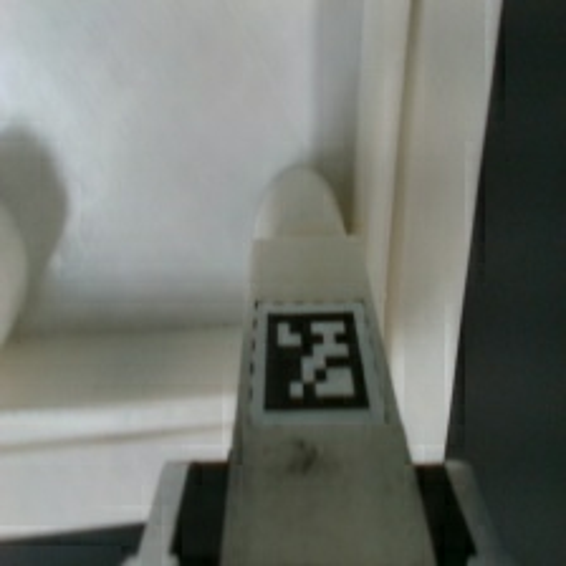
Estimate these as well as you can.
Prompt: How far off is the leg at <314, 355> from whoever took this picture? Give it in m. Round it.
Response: 0.08 m

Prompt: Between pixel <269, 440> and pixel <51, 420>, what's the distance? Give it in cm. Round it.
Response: 10 cm

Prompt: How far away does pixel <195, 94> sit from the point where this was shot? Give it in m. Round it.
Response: 0.13 m

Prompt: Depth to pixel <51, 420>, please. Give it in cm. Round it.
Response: 13 cm

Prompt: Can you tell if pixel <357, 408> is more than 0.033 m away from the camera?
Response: yes

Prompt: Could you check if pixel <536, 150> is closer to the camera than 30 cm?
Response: yes

